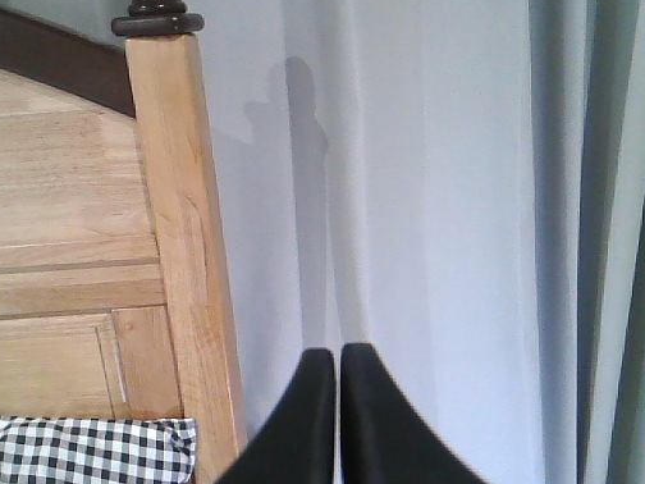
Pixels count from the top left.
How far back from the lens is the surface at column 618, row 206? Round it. about 35 in
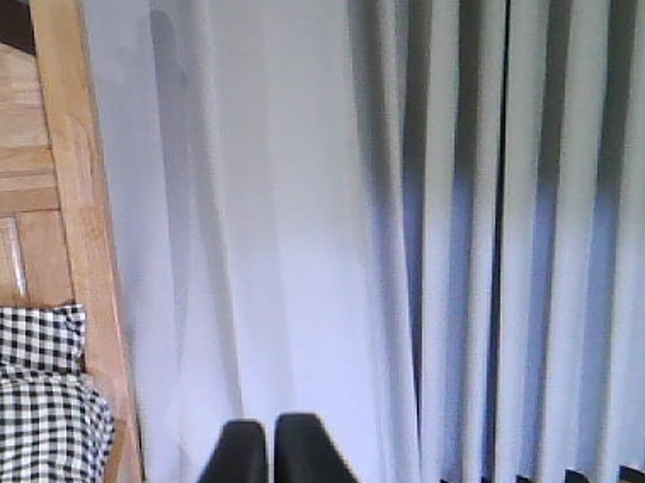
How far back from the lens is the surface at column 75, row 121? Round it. about 45 in
